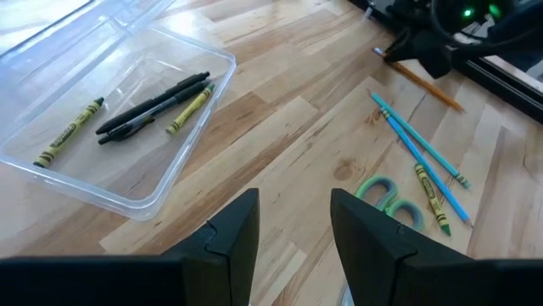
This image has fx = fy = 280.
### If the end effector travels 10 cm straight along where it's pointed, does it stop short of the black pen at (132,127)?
yes

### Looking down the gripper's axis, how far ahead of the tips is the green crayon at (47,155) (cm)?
Approx. 12.5 cm.

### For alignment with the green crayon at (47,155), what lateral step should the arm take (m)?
Maybe 0.207 m left.

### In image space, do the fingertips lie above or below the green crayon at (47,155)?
In the frame, the fingertips are below the green crayon at (47,155).

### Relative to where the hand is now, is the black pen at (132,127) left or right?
For the black pen at (132,127), it's left.

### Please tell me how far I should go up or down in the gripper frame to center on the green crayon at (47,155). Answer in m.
It's 0.026 m down in the gripper's frame.

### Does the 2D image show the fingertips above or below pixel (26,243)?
In the 2D image, the fingertips are above pixel (26,243).

